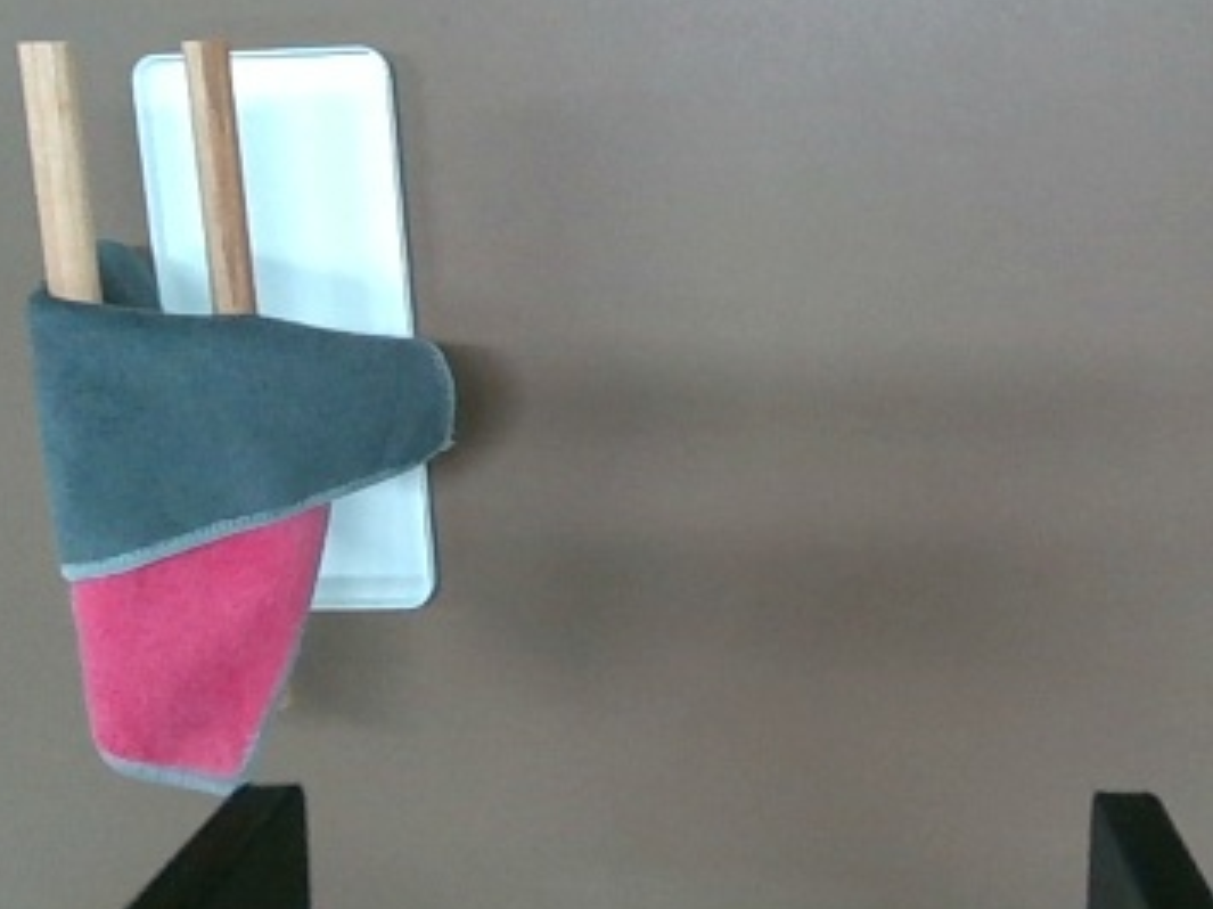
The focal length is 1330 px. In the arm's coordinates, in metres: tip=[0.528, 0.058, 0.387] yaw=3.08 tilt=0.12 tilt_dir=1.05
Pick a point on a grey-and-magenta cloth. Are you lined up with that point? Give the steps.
Grey-and-magenta cloth: at (206, 439)
Going straight down, the gripper lands at: (816, 277)
Offset right in the picture ≈ -0.202 m
Offset up in the picture ≈ -0.032 m
Picture right, in the arm's axes = (cos(yaw), sin(yaw)) = (cos(3.08), sin(3.08)) = (-0.998, 0.062)
Picture up, in the arm's axes = (-sin(yaw), cos(yaw)) = (-0.062, -0.998)
Move = offset right × picture right + offset up × picture up = -0.202 × (-0.998, 0.062) + (-0.032) × (-0.062, -0.998) = (0.204, 0.019) m
New position = tip + move = (0.528, 0.058) + (0.204, 0.019) = (0.732, 0.077) m
Distance to move = √(0.204² + 0.019²) = 0.205 m
Lined up (within 0.02 m)? 0.205 ≥ 0.02, so no
